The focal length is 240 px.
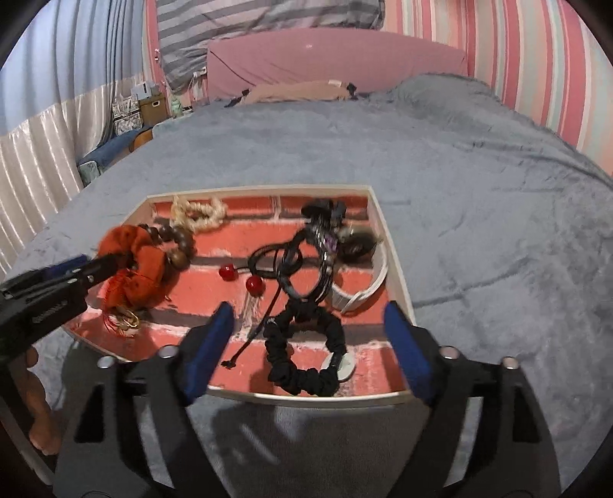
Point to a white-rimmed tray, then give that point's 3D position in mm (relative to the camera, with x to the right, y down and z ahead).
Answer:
(396, 269), at (72, 21, 181)

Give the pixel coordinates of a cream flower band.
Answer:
(199, 215)

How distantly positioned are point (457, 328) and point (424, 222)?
157mm

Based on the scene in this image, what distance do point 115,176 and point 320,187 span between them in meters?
0.633

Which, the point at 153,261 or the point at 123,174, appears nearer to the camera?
the point at 153,261

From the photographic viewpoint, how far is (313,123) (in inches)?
26.59

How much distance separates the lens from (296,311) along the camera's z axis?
16.5cm

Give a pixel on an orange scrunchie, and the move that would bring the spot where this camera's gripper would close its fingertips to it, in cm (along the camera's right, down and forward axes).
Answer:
(138, 261), offset (-16.7, -2.0, 6.1)

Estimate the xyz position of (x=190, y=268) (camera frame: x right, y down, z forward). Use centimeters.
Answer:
(-12.4, 2.6, 23.1)

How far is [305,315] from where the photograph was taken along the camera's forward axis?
0.536 feet

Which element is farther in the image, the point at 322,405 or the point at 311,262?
the point at 311,262

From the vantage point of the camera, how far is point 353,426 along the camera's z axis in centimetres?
11.7

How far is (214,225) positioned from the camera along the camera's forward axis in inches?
10.78

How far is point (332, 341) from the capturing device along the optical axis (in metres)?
0.157

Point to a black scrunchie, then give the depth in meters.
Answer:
[303,356], 0.159 meters

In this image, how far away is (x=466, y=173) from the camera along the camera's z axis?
39.4 cm

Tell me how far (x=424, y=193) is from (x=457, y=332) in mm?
245

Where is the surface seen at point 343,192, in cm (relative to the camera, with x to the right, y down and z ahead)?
(4.6, -6.4, 28.9)

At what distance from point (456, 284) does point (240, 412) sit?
0.222 m

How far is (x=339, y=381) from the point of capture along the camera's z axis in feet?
0.464

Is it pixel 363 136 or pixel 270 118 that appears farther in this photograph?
pixel 270 118

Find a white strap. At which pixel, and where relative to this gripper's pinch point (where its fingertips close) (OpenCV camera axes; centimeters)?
[364, 295], offset (4.3, 0.3, 4.4)
